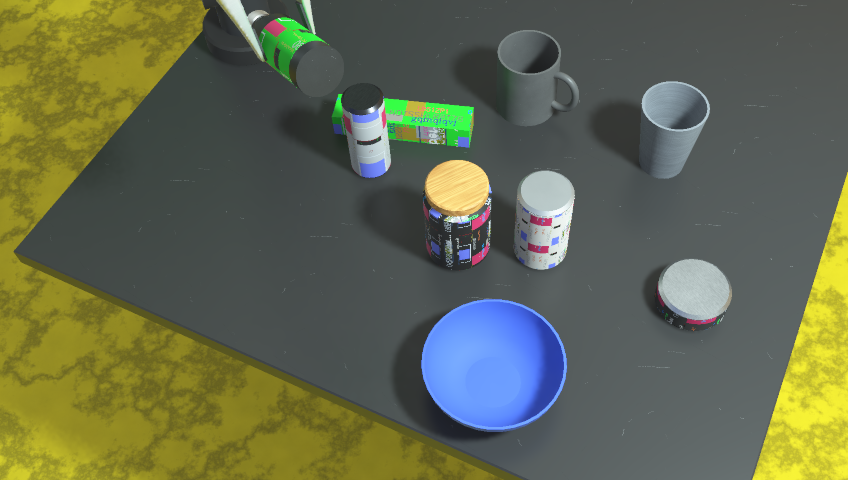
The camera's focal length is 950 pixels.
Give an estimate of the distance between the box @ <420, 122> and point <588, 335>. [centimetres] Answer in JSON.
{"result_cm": 36.7}
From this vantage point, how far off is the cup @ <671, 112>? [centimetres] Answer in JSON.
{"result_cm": 122.9}
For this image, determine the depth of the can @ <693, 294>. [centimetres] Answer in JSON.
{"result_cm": 110.7}
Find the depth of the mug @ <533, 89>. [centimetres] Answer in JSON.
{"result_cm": 124.6}
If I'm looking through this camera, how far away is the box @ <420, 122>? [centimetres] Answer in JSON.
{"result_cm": 127.0}
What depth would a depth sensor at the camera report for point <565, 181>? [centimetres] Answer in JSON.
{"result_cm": 109.8}
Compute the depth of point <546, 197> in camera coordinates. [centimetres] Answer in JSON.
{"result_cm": 108.6}
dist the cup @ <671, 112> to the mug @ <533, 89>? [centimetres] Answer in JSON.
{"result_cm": 18.0}
